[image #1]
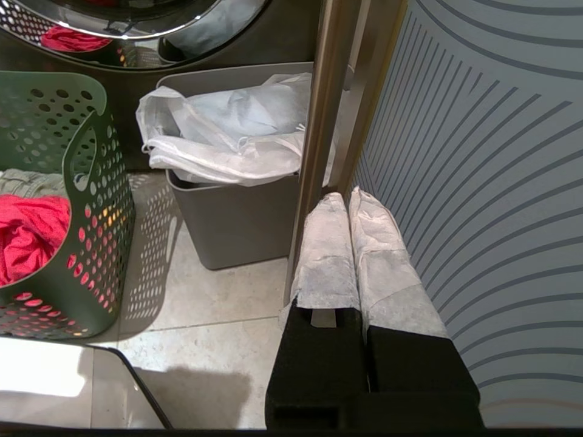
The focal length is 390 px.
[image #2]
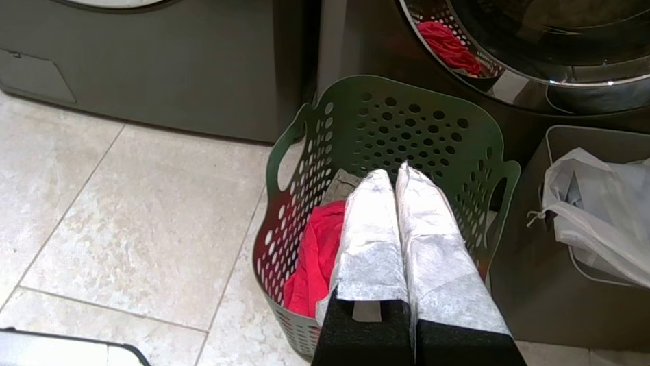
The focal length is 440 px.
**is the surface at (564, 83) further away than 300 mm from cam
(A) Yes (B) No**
(A)

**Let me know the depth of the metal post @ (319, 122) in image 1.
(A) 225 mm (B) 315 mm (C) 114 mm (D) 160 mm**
(B)

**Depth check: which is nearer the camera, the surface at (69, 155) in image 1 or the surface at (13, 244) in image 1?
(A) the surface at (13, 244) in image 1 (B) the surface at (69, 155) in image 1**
(B)

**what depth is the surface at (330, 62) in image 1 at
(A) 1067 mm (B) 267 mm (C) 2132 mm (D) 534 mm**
(B)

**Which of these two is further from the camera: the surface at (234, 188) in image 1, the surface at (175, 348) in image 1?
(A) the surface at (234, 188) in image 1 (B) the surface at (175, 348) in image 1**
(B)

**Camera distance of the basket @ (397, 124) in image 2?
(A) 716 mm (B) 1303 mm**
(A)

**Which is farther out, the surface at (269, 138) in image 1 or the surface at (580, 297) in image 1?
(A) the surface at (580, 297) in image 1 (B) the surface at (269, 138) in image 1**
(B)

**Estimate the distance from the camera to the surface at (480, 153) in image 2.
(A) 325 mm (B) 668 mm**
(B)

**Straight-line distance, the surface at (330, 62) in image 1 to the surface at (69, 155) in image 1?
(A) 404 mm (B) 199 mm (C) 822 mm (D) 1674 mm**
(A)

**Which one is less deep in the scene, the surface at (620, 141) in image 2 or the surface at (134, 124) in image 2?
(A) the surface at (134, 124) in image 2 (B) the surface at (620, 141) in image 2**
(B)

